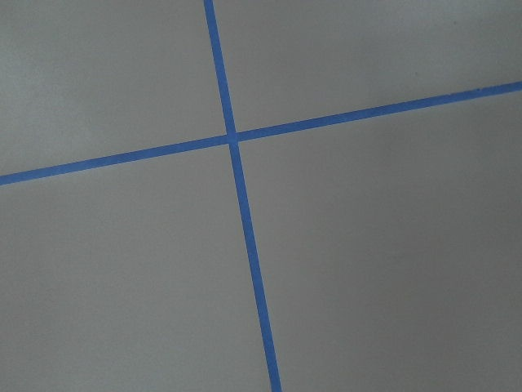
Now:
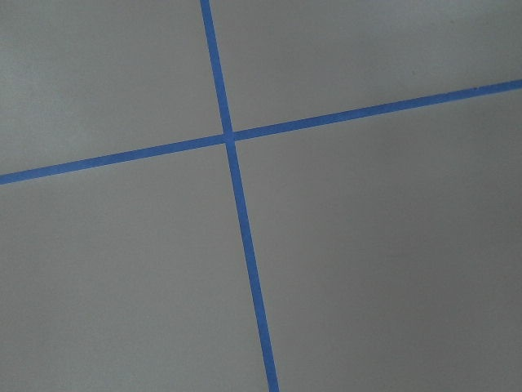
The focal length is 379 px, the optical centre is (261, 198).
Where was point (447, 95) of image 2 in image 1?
[451, 96]
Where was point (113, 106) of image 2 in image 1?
[117, 107]
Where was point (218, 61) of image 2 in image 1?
[221, 62]
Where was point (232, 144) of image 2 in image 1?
[235, 144]
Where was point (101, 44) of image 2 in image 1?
[105, 45]
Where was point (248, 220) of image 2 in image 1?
[251, 220]
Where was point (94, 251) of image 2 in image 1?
[98, 251]
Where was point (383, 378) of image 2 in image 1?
[386, 379]
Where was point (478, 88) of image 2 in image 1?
[482, 89]
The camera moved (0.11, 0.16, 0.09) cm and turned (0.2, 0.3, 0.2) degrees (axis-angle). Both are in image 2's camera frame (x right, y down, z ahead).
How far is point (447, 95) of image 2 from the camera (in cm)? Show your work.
Match in image 1: (451, 96)
Lens distortion: small
Without the rotation = (451, 96) rotated by (-0.2, -0.3, -0.2) degrees = (448, 97)
Shift in y = 97 − 95 = 2 px, too small to triangulate
Depth ≈ 40.1 cm
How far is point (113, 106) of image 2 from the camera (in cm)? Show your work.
Match in image 1: (117, 107)
Lens distortion: small
Without the rotation = (117, 107) rotated by (-0.2, -0.3, -0.2) degrees = (115, 109)
Shift in y = 109 − 106 = 3 px, too small to triangulate
Depth ≈ 40.9 cm
